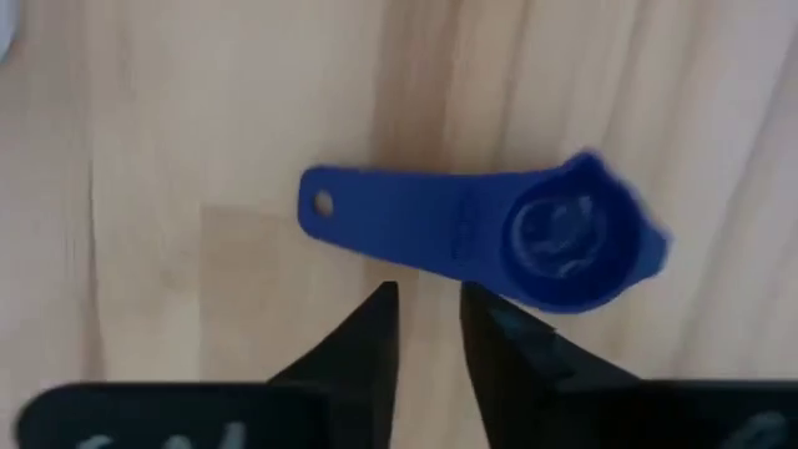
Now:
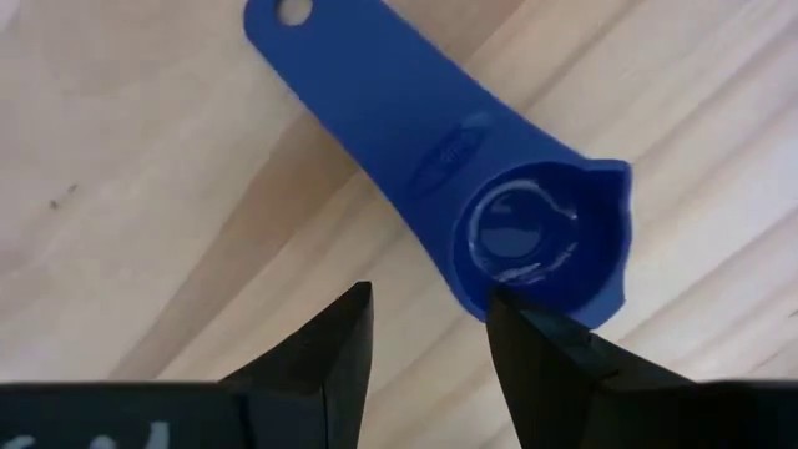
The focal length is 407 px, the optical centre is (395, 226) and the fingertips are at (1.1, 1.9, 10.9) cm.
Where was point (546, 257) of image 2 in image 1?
[591, 238]
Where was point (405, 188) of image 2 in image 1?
[453, 263]
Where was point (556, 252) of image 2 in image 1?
[595, 231]
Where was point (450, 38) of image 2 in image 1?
[417, 156]
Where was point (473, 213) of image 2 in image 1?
[512, 239]
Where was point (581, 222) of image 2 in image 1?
[595, 201]
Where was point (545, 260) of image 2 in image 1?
[591, 241]
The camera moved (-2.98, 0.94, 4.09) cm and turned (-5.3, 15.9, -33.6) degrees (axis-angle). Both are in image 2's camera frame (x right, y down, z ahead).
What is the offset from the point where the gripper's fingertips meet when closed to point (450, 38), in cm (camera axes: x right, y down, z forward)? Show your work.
Match in image 1: (417, 156)
Lens distortion: small
Without the rotation = (417, 156) rotated by (5.3, -15.9, 33.6) degrees = (356, 109)
Parallax in x = 356 - 450 = -94 px
Pixels from centre = 356 - 395 = -39 px
Depth = (focal length * move right - pixels from centre * move ahead) / parallax = (407 * (-2.98) - (-39) * 4.09) / (-94) = (-1212.86 - (-159.51)) / (-94) = -1053.35 / (-94) = 11.2 cm
Right of the camera = (x - centre x) * depth / focal length = (450 - 395) * 11.2 / 407 = 1.5 cm
Down from the camera = (y - centre y) * depth / focal length = (38 - 226) * 11.2 / 407 = -5.2 cm
Offset = (right, down, depth) - fingertips = (1.5, -5.2, 11.2) - (1.1, 1.9, 10.9) = (0.4, -7.1, 0.3) cm
Between the fingers? no
